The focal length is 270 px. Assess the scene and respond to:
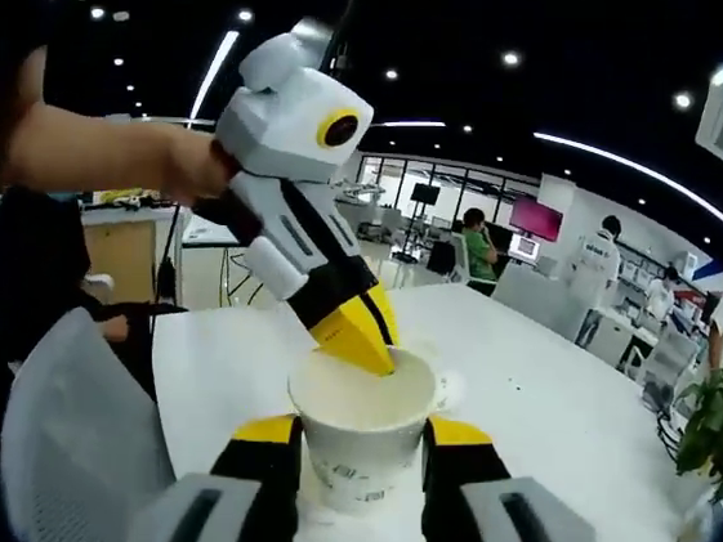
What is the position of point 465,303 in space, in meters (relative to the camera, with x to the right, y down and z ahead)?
(0.389, 0.117, 0.951)

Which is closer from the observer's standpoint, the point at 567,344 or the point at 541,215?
the point at 567,344

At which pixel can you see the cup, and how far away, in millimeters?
[366, 453], 79 millimeters

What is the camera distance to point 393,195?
5.67 metres

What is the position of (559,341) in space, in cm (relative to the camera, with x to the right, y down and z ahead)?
(74.9, 25.5, 79.1)

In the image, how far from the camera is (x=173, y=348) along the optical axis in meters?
0.36

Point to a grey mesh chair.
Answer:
(68,460)

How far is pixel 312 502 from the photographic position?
199 millimetres

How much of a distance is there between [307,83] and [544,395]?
0.68 meters

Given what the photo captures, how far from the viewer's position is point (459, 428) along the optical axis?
3.37 inches

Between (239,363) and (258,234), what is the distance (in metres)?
0.34

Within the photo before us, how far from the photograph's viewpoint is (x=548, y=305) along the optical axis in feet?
3.05

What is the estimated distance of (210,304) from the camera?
5.870 ft

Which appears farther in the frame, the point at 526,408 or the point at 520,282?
the point at 520,282

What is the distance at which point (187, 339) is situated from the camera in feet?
1.30

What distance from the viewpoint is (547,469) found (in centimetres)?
26.0

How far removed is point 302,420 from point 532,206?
299.9cm

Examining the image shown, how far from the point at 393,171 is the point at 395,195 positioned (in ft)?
1.70

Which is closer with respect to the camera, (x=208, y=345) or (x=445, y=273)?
(x=208, y=345)
